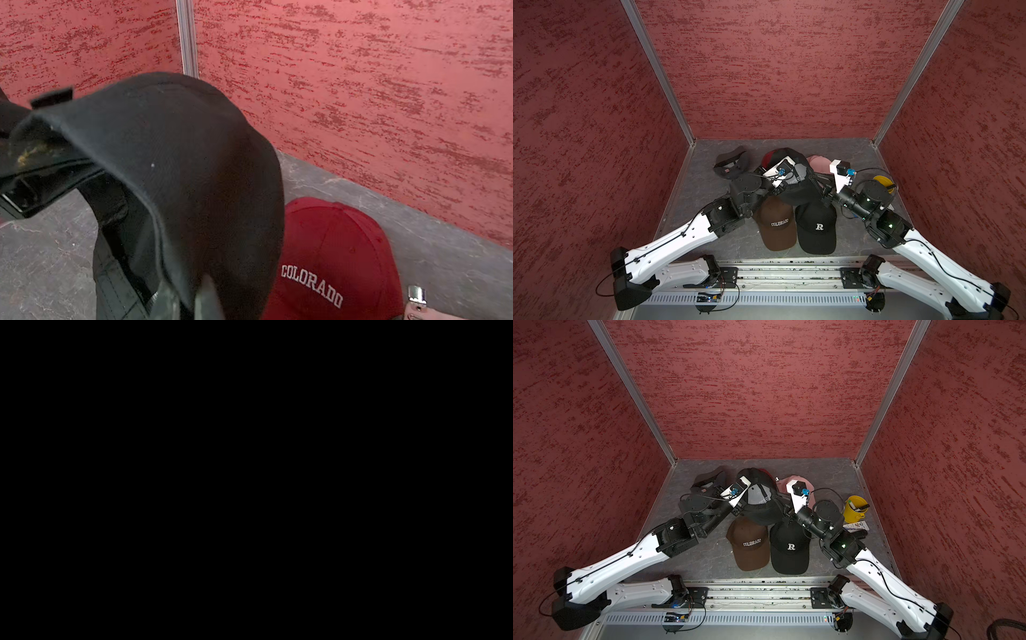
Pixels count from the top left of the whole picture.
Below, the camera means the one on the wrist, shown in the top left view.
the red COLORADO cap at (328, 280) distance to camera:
44.0 cm
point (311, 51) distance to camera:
65.5 cm
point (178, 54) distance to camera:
86.6 cm
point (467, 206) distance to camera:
61.9 cm
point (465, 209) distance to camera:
62.3 cm
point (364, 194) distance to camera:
69.7 cm
